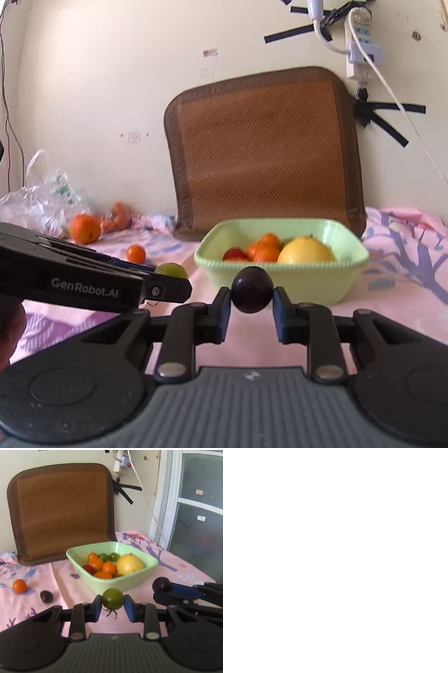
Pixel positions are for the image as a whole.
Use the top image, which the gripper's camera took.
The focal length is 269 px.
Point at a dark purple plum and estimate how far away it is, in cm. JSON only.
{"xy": [252, 290], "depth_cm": 13.6}
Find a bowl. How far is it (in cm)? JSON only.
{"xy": [342, 283], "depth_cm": 23.8}
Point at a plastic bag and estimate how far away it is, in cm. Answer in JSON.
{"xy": [38, 205], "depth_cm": 50.5}
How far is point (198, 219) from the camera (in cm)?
57.3
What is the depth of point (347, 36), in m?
0.390
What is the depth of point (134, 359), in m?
0.066
